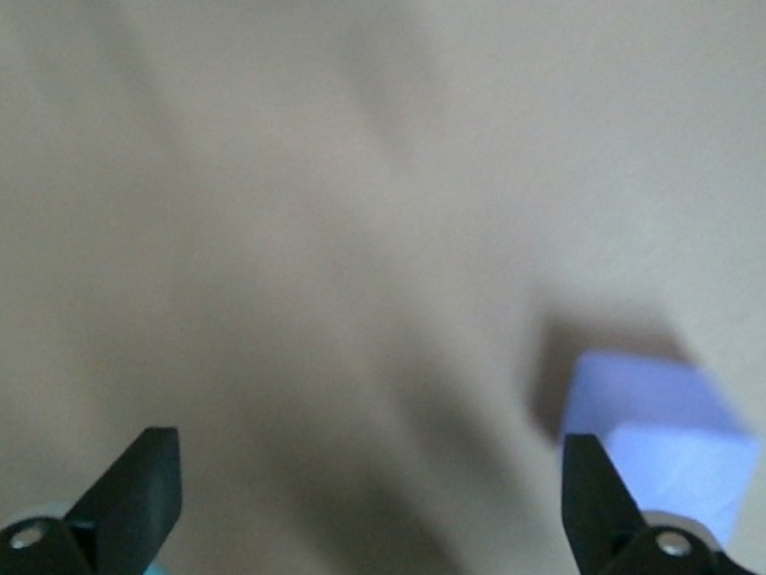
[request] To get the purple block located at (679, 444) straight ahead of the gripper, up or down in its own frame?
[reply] In the end effector's frame, pointing straight at the purple block located at (679, 444) requires the gripper to move down.
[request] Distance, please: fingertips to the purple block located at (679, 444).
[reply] Around 15 centimeters to the purple block located at (679, 444).
